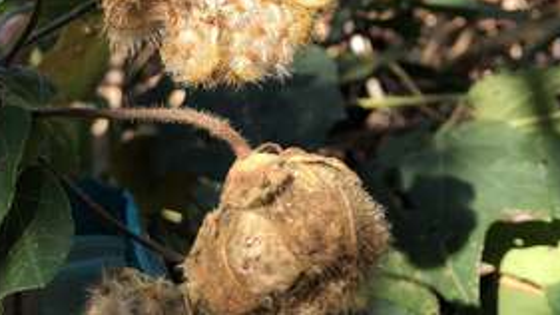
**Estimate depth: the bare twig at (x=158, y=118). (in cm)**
Approximately 29.9 centimeters

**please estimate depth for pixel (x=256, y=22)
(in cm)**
Approximately 28.9 centimeters

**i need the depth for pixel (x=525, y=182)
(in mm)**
Approximately 377 millimeters

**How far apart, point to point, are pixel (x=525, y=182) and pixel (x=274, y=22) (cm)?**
Approximately 11.6 centimeters

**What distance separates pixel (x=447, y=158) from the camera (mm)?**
Approximately 396 millimeters

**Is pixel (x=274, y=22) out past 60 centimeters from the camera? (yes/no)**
No

